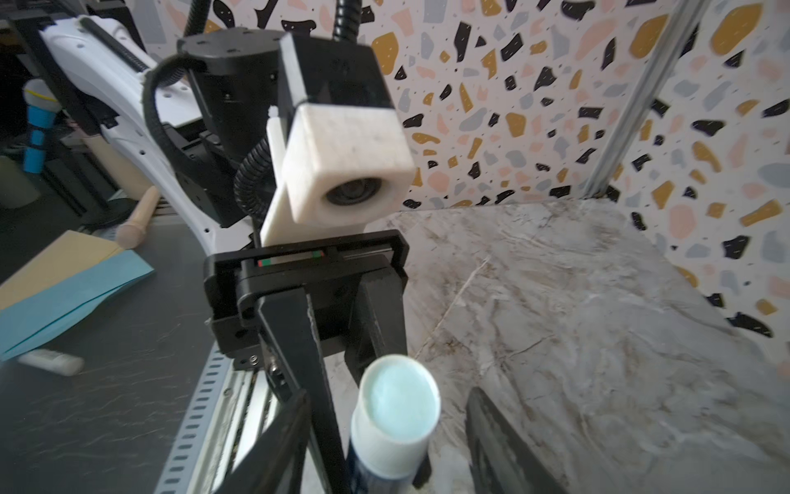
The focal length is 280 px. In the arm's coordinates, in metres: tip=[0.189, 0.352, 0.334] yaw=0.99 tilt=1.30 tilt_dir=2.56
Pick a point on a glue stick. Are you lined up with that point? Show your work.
Glue stick: at (399, 404)
Spot straight below the gripper: (385, 403)
Error right in the image ≈ 0.004 m
Error up in the image ≈ -0.007 m
Image right, in the arm's axes = (cos(yaw), sin(yaw)) = (cos(0.99), sin(0.99)) = (0.549, 0.836)
Image up, in the arm's axes = (-sin(yaw), cos(yaw)) = (-0.836, 0.549)
Move = error right × image right + error up × image up = 0.004 × (0.549, 0.836) + (-0.007) × (-0.836, 0.549) = (0.008, 0.000) m
Goal = tip + move = (0.189, 0.352) + (0.008, 0.000) = (0.197, 0.352) m
Distance to move = √(0.008² + 0.000²) = 0.008 m
Lined up (within 0.02 m)? 0.008 < 0.02, so yes
